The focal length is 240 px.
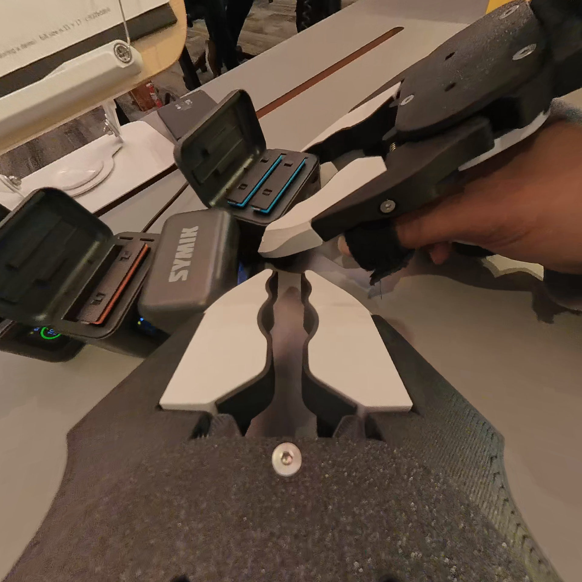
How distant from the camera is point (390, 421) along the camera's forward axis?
6.0cm

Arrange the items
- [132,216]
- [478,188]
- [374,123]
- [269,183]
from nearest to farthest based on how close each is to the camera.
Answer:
[478,188] < [374,123] < [269,183] < [132,216]

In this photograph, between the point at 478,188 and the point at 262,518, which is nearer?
the point at 262,518

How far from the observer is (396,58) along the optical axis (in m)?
0.339

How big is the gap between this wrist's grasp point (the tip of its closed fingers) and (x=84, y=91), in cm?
21.5

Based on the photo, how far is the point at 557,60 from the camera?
0.072 metres

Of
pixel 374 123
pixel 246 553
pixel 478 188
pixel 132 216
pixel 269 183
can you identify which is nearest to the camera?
pixel 246 553

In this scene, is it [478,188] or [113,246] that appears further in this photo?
[113,246]

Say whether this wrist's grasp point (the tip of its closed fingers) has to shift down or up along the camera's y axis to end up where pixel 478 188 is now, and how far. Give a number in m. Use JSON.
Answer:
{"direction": "up", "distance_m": 0.033}

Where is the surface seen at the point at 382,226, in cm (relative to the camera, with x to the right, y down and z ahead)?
(4.3, -3.0, 11.4)

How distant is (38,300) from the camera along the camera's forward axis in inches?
5.41

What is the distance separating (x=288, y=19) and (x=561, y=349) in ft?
12.876

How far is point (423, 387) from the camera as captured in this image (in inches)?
2.69

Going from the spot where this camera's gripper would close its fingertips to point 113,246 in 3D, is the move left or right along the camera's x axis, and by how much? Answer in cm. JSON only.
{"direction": "left", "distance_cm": 11.6}

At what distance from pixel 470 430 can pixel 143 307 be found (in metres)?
0.137

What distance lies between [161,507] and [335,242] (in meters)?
0.136

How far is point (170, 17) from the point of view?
0.667 feet

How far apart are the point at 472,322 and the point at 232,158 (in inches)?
7.58

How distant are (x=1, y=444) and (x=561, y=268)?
0.340 meters

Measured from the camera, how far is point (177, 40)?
0.213m

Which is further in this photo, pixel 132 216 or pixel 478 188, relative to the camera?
pixel 132 216

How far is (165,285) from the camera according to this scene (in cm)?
12.8

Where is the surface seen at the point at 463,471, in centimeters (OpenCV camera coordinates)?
(3.6, 3.8, 5.1)

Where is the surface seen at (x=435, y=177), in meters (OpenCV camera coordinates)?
(0.053, -0.042, 0.089)

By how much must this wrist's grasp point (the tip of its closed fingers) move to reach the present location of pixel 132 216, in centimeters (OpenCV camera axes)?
(-16.8, -7.0, 11.7)

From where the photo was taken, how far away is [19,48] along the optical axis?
168mm

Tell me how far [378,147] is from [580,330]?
0.160 meters
